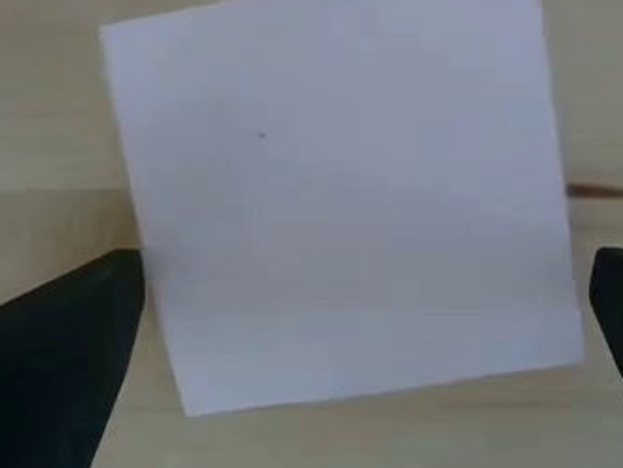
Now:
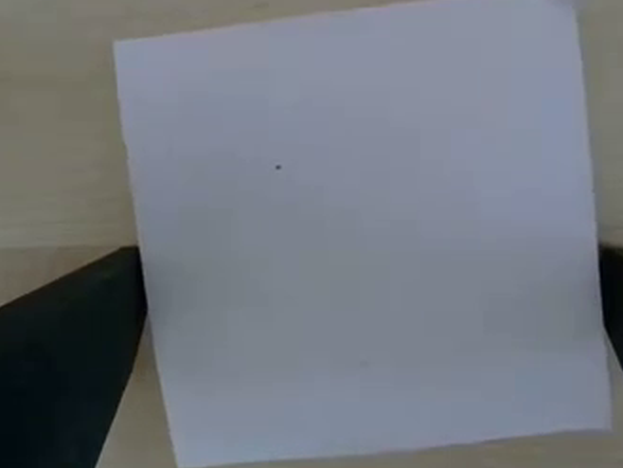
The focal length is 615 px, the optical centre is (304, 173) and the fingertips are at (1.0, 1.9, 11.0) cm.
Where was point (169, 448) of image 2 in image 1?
[177, 398]
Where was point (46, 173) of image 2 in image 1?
[75, 126]
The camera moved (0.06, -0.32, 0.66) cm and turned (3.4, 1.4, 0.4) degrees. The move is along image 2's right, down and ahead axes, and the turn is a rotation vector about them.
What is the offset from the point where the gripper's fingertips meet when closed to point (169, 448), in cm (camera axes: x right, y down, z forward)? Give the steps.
In image 1: (177, 398)
Lens distortion: small
Corrected for the turn = (177, 398) rotated by (-3.4, -1.4, -0.4) degrees = (160, 443)
Shift in x = 160 - 169 = -9 px, too small to triangulate
Estimated depth ~ 11.3 cm
Right of the camera = (x - centre x) * depth / focal length = (169 - 304) * 11.3 / 615 = -2.5 cm
Down from the camera = (y - centre y) * depth / focal length = (448 - 173) * 11.3 / 615 = 5.1 cm
Offset = (right, down, depth) - fingertips = (-2.5, 5.1, 11.3) - (1.0, 1.9, 11.0) = (-3.5, 3.2, 0.3) cm
Between the fingers? no
